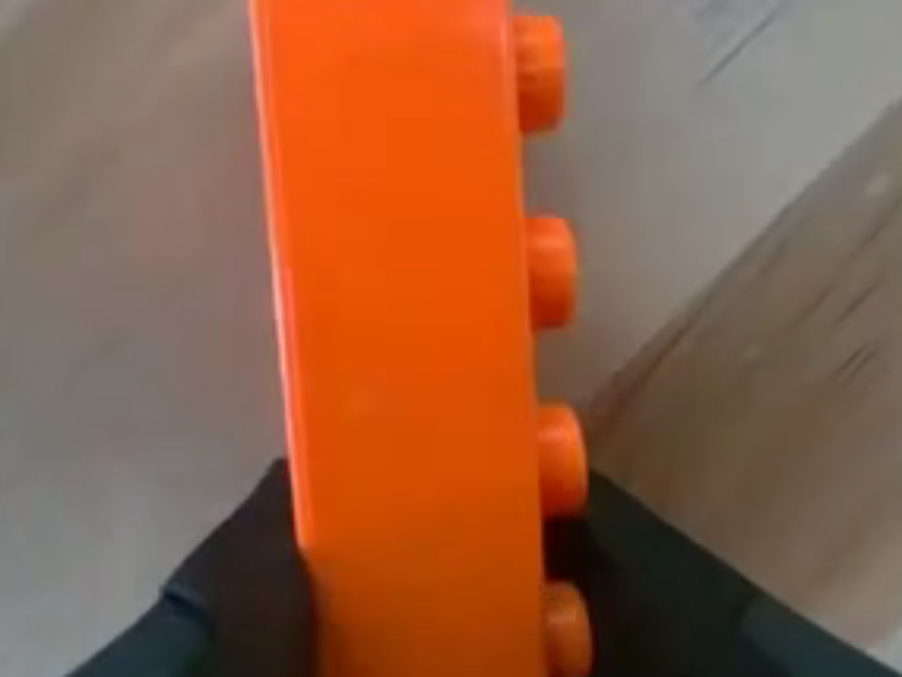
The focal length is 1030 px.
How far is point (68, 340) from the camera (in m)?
0.112
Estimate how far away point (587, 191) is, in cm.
11.0
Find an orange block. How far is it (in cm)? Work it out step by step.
Pixel: (406, 365)
Endpoints: (283, 382), (533, 365)
Apparent size = sqrt((533 - 283)**2 + (382 - 365)**2) = 251 px
Real size ~ 2.0 cm
Distance from the camera = focal length * real size / apparent size = 1030 * 2.0 / 251 = 8.2 cm
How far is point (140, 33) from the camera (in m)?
0.107
